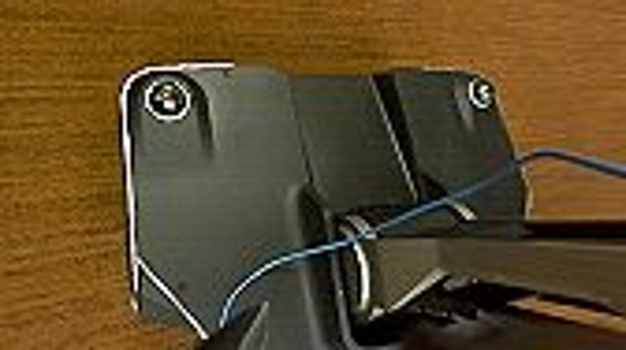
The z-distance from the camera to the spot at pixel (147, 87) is 42.2 cm.
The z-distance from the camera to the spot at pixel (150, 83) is 42.4 cm.
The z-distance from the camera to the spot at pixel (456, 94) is 61.8 cm.
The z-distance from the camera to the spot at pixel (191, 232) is 40.5 cm.
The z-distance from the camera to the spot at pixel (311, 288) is 41.6 cm.
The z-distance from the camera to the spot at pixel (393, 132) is 58.3 cm.
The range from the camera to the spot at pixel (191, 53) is 73.7 cm.
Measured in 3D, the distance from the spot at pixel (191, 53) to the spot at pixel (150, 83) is 35.3 cm.
